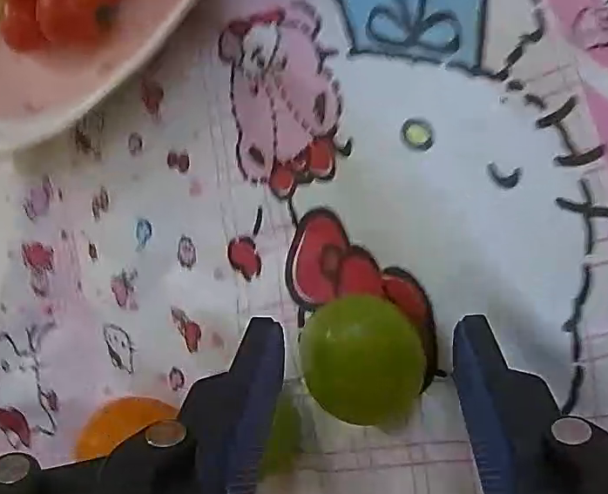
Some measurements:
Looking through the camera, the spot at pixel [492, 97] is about 133 millimetres away.
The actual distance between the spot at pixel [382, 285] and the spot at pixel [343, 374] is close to 31 millimetres.
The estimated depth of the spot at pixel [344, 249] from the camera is 152 millimetres.
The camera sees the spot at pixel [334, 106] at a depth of 151 millimetres.
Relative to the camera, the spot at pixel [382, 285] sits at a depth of 146 millimetres.
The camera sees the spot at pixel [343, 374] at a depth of 125 millimetres.
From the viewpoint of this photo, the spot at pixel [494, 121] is 133 millimetres away.
